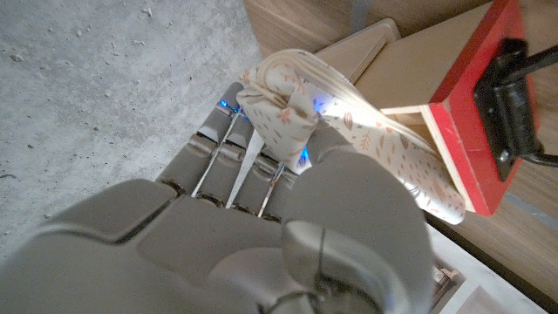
Relative to the camera, is the surface at (360, 80) farther off than the surface at (105, 145)? Return a boolean.

false

What is the true 3D distance from the surface at (459, 269) to the surface at (105, 145)? Report lengths in inches.

Close to 27.6 in.

What's the camera depth reading for the surface at (459, 269)? Report lengths in inches.

The surface at (459, 269) sits about 15.6 in away.

Of the surface at (156, 81) and the surface at (466, 287), which is a longer way from the camera?

The surface at (466, 287) is further.

please estimate depth for the surface at (179, 21)
Report lengths in inches.

It's roughly 11.5 in from the lens.

Measure the straight-line distance from the surface at (156, 81) to the surface at (179, 21). Report lengths in inches.

About 3.7 in, straight-line.

